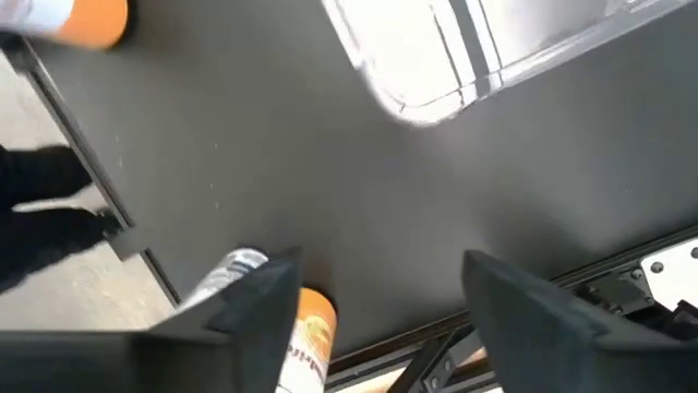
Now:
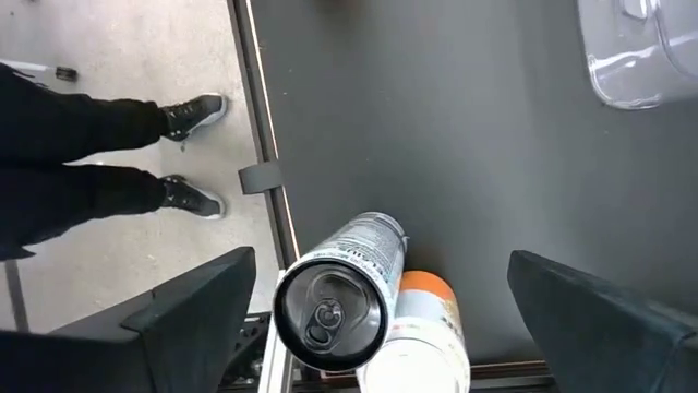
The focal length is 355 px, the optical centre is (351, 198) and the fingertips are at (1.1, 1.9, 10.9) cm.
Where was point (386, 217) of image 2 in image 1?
[246, 255]
